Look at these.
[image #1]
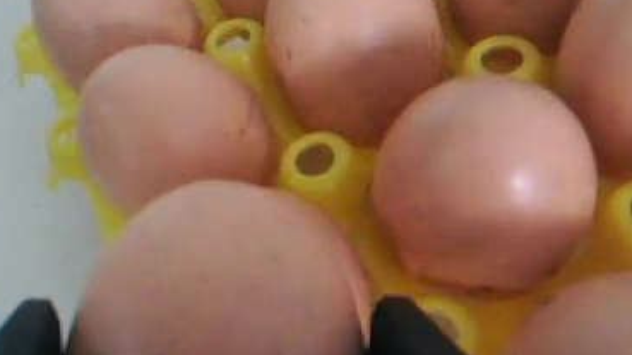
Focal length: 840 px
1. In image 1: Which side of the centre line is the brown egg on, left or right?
right
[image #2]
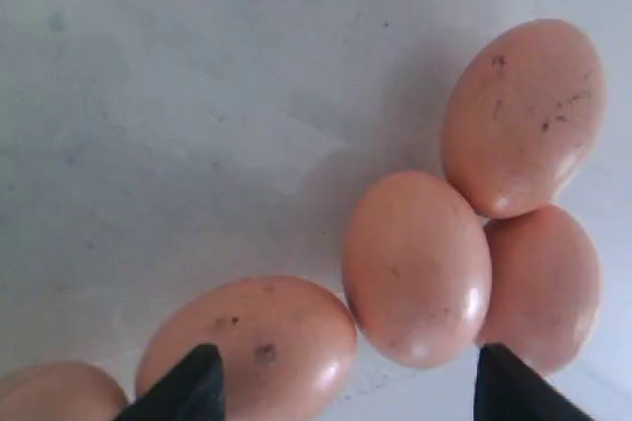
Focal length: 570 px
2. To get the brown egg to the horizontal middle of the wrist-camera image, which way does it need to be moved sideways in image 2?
left
